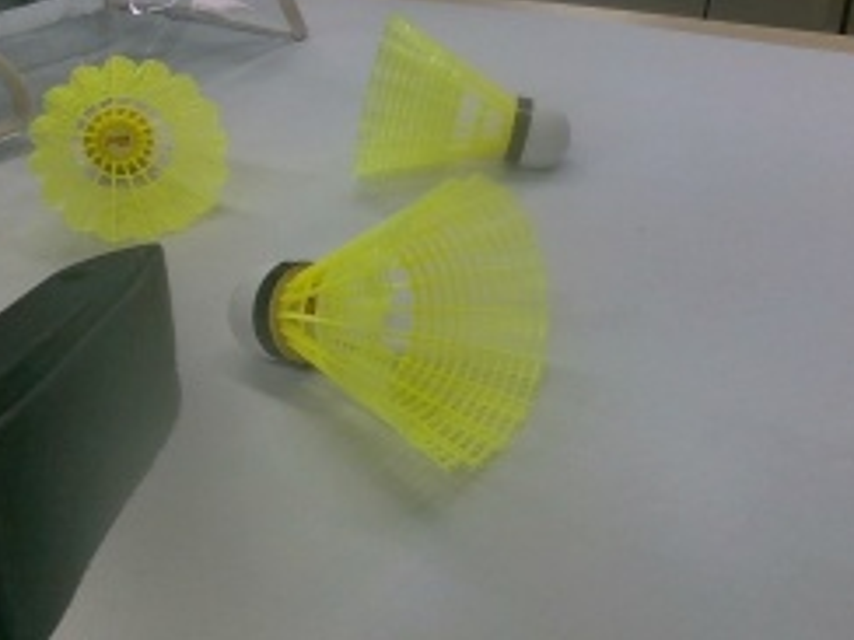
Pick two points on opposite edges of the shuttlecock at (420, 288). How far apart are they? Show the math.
Actual size ≈ 5.8 cm
Edge pixels: (352, 398), (488, 181)
Size in the image = √((488 - 352)² + (398 - 181)²) = 256 px
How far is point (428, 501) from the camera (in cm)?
16.6
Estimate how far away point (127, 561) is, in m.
0.157
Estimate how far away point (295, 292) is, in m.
0.189
